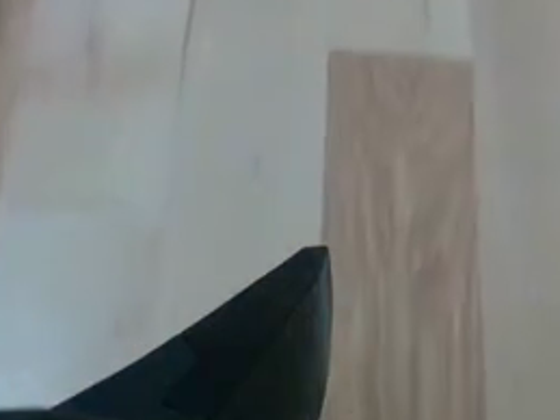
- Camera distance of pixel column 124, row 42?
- About 215 mm
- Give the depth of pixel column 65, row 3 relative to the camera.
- About 217 mm
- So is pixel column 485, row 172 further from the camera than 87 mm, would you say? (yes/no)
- Yes
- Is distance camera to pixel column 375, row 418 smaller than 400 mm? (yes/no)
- Yes
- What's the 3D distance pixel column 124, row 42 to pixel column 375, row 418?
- About 130 mm
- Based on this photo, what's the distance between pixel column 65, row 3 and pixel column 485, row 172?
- About 136 mm
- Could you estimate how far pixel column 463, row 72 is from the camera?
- About 216 mm
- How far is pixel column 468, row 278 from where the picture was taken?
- About 199 mm
